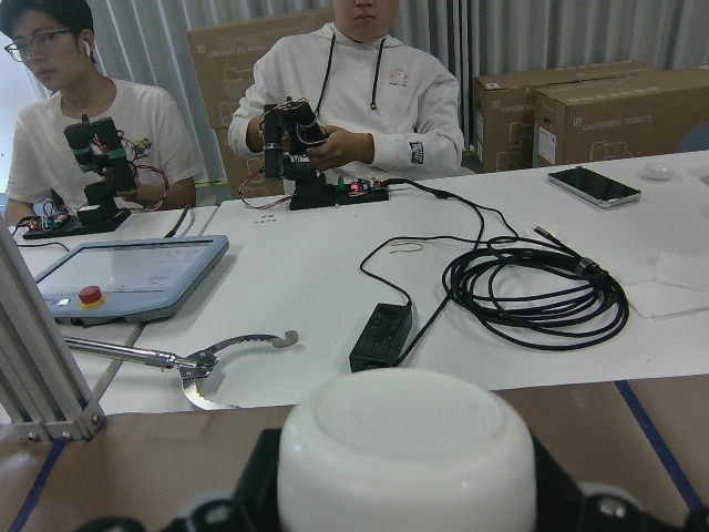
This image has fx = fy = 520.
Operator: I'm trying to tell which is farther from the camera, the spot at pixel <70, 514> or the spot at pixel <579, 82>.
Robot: The spot at pixel <579, 82>
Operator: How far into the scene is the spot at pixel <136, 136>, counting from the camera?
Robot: 1.323 m
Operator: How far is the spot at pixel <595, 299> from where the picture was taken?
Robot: 0.642 m
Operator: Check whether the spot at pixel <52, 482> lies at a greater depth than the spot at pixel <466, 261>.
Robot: No
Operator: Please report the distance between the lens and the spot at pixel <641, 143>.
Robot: 2.403 m
